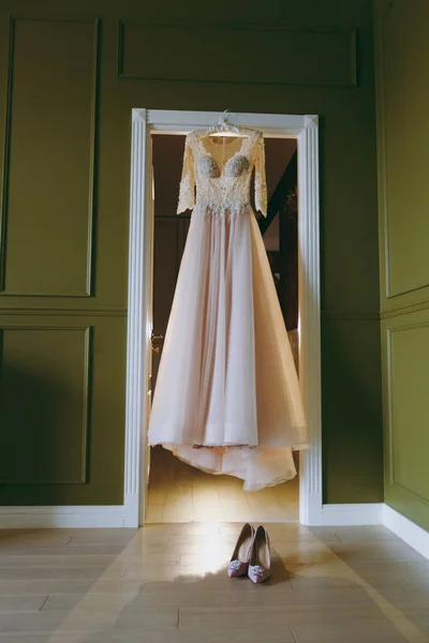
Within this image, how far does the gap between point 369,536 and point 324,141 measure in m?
1.99

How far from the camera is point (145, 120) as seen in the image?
245 centimetres

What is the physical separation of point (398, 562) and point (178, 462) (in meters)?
2.30

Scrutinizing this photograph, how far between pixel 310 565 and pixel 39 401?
4.74 feet

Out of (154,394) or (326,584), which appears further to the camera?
(154,394)

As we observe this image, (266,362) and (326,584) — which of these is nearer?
(326,584)

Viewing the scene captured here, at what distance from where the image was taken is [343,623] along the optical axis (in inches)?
57.2

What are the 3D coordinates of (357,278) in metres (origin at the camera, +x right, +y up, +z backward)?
(0.75, 0.23, -2.48)

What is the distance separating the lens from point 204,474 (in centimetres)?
352

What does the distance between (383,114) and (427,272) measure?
3.23 ft

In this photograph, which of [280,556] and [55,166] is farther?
[55,166]

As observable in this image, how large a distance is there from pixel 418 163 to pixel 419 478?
1.39 meters

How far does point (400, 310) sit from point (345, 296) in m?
0.31

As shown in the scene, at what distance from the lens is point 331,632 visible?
4.60 feet

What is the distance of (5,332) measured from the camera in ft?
7.73

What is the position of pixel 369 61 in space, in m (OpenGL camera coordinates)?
(0.84, 1.40, -2.56)

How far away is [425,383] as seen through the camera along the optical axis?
6.68 feet

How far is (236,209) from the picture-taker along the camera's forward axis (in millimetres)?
2309

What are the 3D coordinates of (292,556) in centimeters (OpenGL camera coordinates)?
(32, -98, -196)

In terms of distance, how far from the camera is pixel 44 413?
7.66ft

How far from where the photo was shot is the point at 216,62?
8.24ft
